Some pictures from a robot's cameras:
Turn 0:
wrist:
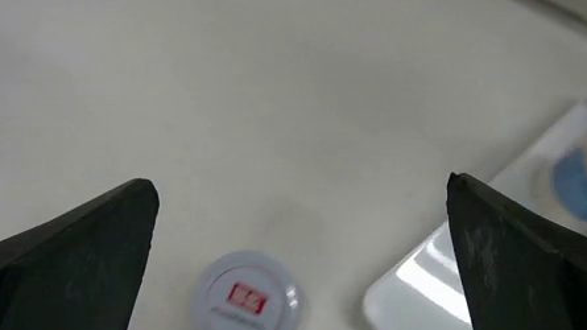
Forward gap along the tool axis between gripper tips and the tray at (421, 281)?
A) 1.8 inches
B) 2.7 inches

B)

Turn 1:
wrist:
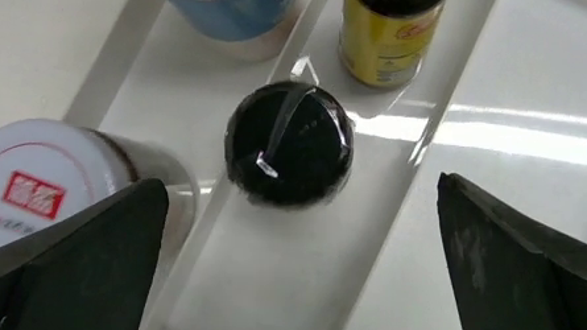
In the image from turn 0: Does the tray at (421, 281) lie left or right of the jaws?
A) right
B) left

A)

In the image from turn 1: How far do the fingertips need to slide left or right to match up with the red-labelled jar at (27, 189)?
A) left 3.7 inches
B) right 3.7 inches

A)

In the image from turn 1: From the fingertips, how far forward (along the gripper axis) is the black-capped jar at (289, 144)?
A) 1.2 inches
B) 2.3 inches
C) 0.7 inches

C)

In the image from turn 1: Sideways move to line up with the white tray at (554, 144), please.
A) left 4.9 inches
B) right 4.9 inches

B)

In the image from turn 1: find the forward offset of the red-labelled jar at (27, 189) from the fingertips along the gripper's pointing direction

0.5 inches.

